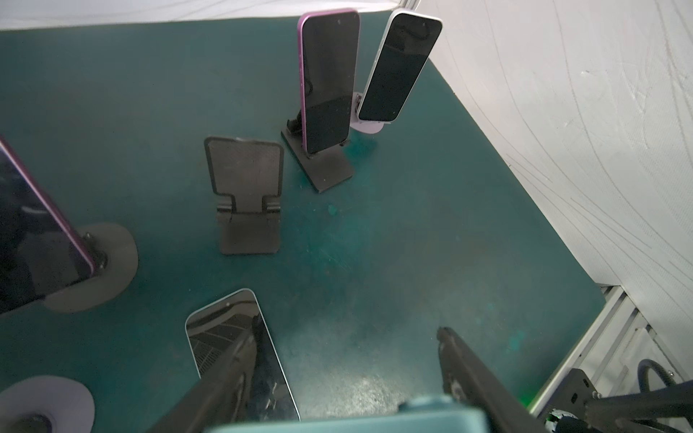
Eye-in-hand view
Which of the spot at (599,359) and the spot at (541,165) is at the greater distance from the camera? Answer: the spot at (541,165)
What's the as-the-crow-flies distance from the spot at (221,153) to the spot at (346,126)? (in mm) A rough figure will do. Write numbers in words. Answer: one hundred seventy-two millimetres
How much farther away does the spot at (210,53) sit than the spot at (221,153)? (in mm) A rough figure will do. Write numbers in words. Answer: one hundred seventy-six millimetres
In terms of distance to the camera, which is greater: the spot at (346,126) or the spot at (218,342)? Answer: the spot at (346,126)
